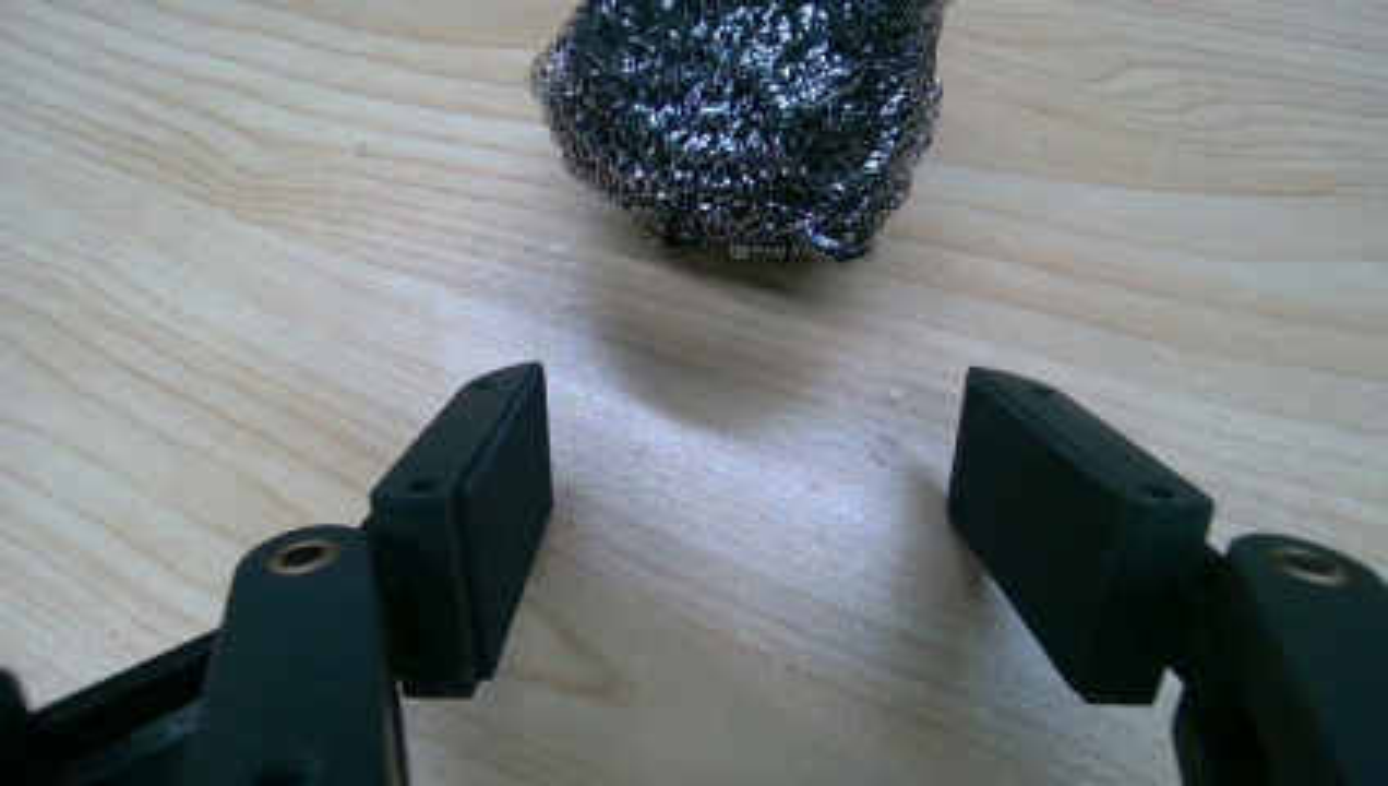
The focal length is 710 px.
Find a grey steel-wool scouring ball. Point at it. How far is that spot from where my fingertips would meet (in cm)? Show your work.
Where the fingertips would meet: pixel (749, 434), depth ~ 11.2 cm
Grey steel-wool scouring ball: pixel (738, 109), depth ~ 7.5 cm
Ahead = object depth - fingertip depth = 7.5 - 11.2 = -3.7 cm
Right of the fingertips ~ -0.4 cm
Down from the fingertips ~ -3.6 cm
Distance = sqrt(ahead**2 + right**2 + down**2) = sqrt((-3.7)**2 + (-0.4)**2 + (-3.6)**2) = 5.2 cm
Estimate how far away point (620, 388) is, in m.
0.117
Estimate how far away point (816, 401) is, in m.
0.116
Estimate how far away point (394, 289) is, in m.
0.126
